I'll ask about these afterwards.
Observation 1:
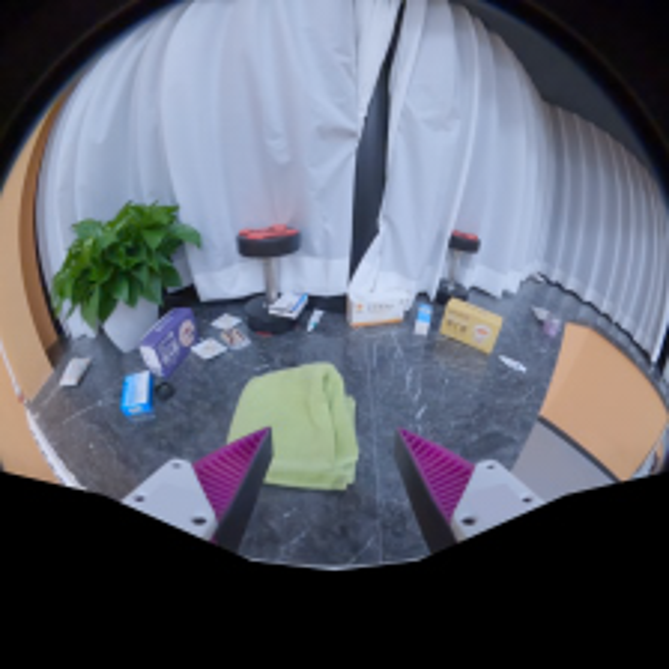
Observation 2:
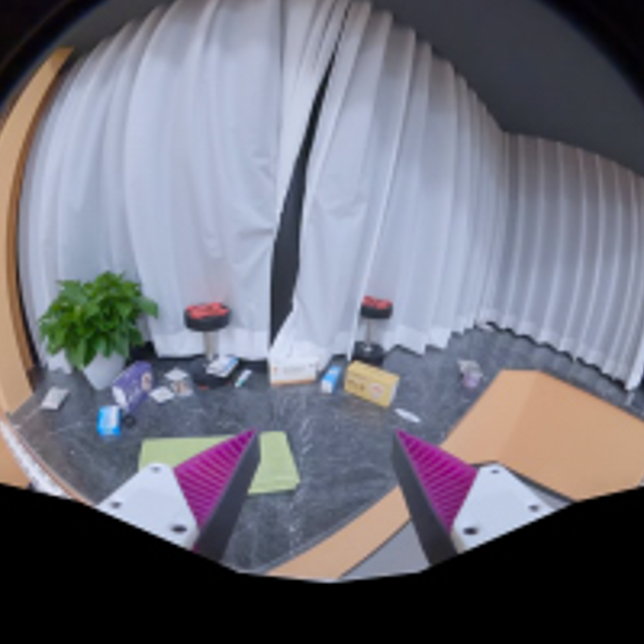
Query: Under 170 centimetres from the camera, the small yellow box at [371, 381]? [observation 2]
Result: Yes.
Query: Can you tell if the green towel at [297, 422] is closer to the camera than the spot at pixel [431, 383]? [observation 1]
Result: Yes.
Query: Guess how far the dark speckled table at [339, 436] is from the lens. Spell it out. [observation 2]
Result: Seventy-six centimetres.
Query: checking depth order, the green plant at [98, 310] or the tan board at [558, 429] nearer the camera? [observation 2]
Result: The green plant.
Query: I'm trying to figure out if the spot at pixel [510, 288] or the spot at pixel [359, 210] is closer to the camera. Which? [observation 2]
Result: The spot at pixel [359, 210].
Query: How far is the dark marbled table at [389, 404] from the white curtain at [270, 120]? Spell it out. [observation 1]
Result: Sixty-seven centimetres.
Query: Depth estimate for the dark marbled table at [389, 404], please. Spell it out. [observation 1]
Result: Fifty centimetres.
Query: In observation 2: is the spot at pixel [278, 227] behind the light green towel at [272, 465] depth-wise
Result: Yes.
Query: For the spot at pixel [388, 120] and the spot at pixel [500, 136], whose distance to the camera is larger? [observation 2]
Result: The spot at pixel [500, 136].
